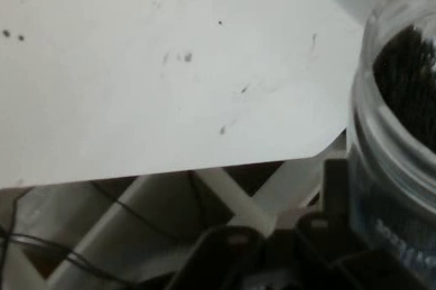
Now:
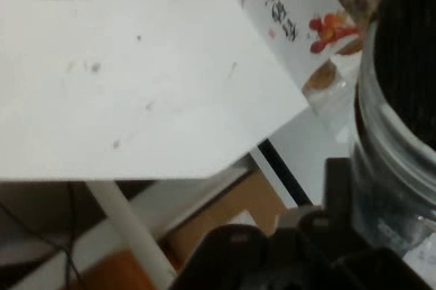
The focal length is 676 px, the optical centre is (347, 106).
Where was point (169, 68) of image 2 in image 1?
[254, 49]
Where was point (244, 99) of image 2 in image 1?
[331, 70]
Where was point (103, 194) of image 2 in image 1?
[227, 194]
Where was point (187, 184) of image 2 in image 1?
[301, 172]
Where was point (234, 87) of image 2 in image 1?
[319, 60]
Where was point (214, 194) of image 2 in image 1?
hidden
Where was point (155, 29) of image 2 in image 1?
[232, 11]
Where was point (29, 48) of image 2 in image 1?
[126, 46]
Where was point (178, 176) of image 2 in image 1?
[287, 157]
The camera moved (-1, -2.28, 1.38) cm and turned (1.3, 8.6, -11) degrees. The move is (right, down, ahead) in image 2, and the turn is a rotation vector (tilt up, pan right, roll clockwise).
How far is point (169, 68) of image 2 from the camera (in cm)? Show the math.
Same point in image 1: (254, 49)
Lens distortion: small
Without the rotation = (254, 49) rotated by (-1.3, -8.6, 11) degrees = (160, 36)
Parallax in y = 36 - 68 = -32 px
Pixels from centre = 36 - 106 = -70 px
Depth = (focal length · move down - pixels from centre · move ahead) / parallax = (676 · (-2.28) - (-70) · 1.38) / (-32) = (-1541.28 - (-96.6)) / (-32) = -1444.68 / (-32) = 45.1 cm
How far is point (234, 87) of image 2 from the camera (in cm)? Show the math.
Same point in image 1: (319, 60)
Lens distortion: small
Without the rotation = (319, 60) rotated by (-1.3, -8.6, 11) degrees = (225, 60)
Parallax in y = 60 - 87 = -27 px
Pixels from centre = 60 - 106 = -46 px
Depth = (focal length · move down - pixels from centre · move ahead) / parallax = (676 · (-2.28) - (-46) · 1.38) / (-27) = (-1541.28 - (-63.48)) / (-27) = -1477.8 / (-27) = 54.7 cm
